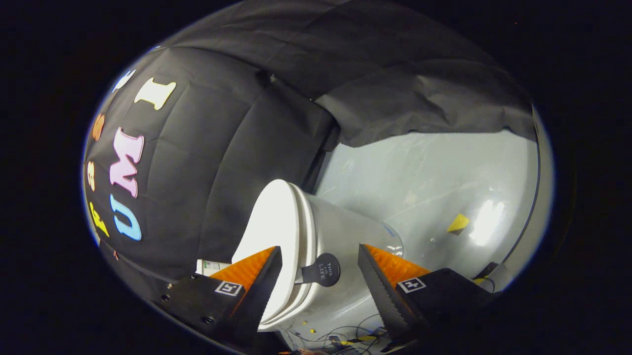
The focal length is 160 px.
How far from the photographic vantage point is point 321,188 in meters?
1.092

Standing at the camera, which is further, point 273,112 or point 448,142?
point 273,112

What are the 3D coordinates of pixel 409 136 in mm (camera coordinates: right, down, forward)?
(431, -241, 657)

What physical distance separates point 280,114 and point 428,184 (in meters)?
0.855

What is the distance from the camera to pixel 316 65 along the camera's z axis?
59.1 cm

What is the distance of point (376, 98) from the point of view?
71.5cm

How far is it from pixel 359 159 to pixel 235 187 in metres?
0.737

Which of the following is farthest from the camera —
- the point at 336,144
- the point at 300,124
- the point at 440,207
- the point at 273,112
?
the point at 336,144

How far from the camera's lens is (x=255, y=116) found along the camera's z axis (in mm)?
742

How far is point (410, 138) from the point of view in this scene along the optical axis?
25.61 inches

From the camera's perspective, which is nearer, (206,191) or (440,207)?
(440,207)

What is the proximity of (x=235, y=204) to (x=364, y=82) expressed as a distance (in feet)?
3.526

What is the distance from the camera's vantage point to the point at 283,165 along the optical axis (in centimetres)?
95.2

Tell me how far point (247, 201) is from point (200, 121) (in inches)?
23.31

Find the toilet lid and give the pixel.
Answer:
(276, 222)

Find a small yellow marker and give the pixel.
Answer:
(458, 223)

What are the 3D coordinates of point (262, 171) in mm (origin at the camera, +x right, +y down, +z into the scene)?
(-336, -58, 877)

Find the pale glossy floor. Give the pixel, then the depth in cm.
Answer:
(434, 177), 48.4 cm

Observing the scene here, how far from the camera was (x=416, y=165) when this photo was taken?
0.580 metres

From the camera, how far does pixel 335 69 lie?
611 millimetres
